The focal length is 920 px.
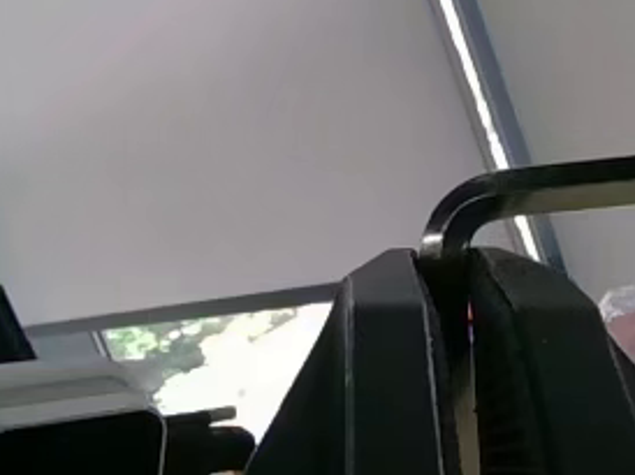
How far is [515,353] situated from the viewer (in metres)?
0.074

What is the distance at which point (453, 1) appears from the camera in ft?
3.040

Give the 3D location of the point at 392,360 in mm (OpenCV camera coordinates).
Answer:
(6, 10, 73)

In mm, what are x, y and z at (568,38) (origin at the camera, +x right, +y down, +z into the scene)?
(241, -191, 873)

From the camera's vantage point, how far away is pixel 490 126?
955mm

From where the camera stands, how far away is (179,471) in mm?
206

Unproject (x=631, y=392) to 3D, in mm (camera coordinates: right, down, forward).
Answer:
(24, 12, 70)

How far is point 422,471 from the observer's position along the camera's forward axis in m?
0.063

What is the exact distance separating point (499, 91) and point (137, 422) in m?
0.807

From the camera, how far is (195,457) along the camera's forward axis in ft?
0.684

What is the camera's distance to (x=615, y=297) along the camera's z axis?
2.412ft

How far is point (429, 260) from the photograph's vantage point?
97 mm

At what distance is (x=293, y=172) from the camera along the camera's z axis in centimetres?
120.9
